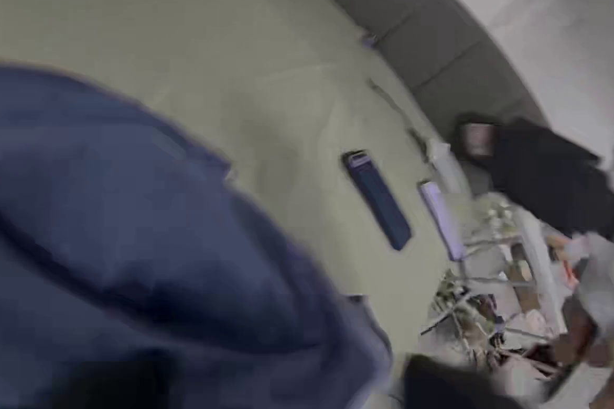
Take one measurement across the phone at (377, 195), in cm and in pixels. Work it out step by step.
Real size: about 13.9 cm
Edges: (351, 151), (405, 243)
Size in pixels = sqrt((405 - 351)^2 + (243 - 151)^2) = 107 px
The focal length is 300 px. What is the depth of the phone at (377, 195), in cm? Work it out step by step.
Distance from the camera = focal length * real size / size in pixels = 300 * 13.9 / 107 = 39.0 cm
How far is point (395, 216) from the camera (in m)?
0.379
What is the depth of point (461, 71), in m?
0.574
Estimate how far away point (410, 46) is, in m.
0.617
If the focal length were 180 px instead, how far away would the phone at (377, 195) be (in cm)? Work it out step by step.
Distance from the camera = focal length * real size / size in pixels = 180 * 13.9 / 107 = 23.4 cm
